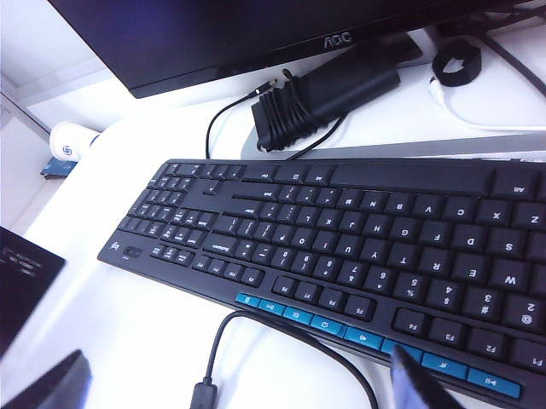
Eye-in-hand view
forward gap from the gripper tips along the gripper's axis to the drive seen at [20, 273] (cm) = 22.4
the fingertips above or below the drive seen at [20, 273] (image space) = below
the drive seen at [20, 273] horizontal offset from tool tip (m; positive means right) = -0.249
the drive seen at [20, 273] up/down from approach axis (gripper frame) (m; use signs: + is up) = -0.177
